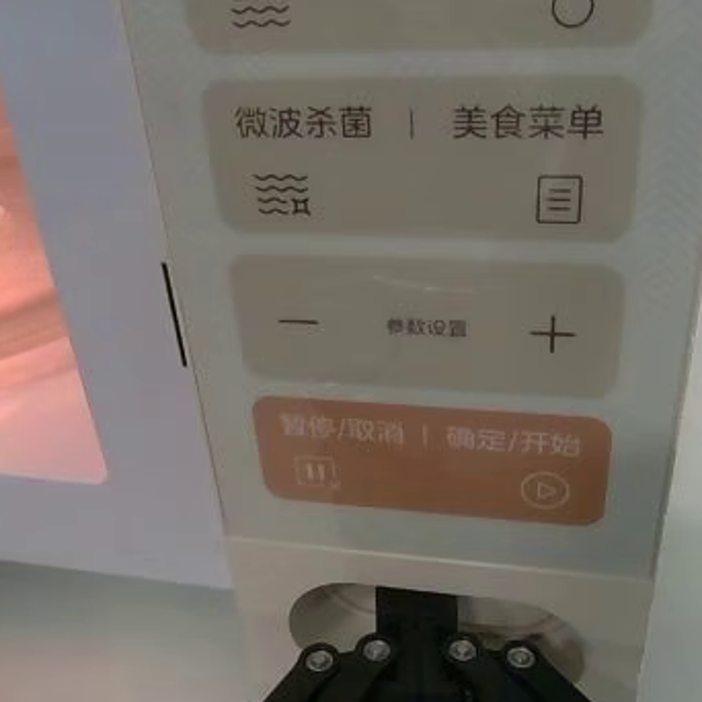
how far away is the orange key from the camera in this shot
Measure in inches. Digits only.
5.3

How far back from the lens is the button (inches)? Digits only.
5.5

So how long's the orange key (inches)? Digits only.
2.3

